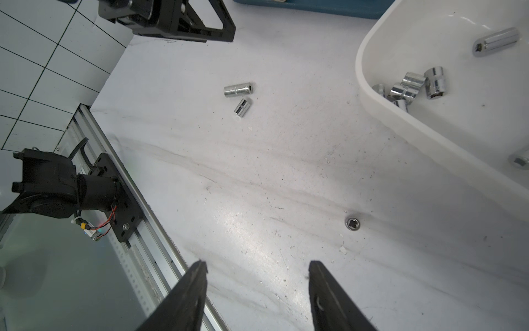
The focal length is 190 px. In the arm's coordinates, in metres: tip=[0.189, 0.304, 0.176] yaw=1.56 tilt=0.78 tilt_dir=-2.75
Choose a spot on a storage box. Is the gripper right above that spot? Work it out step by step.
Storage box: pixel (401, 120)
Spot straight below the gripper: (303, 237)
Offset right in the image ≈ 0.104 m
Offset up in the image ≈ 0.107 m
Image right, in the arm's axes = (cos(yaw), sin(yaw)) = (cos(1.56), sin(1.56)) = (0.011, 1.000)
Image up, in the arm's axes = (-sin(yaw), cos(yaw)) = (-1.000, 0.011)
Move = offset right * image right + offset up * image up = 0.104 * (0.011, 1.000) + 0.107 * (-1.000, 0.011) = (-0.106, 0.105) m
Goal = tip + move = (0.189, 0.304) + (-0.106, 0.105) = (0.083, 0.409) m
Distance to move = sqrt((-0.106)^2 + 0.105^2) = 0.149 m
Lined up (within 0.02 m)? 0.149 >= 0.02, so no
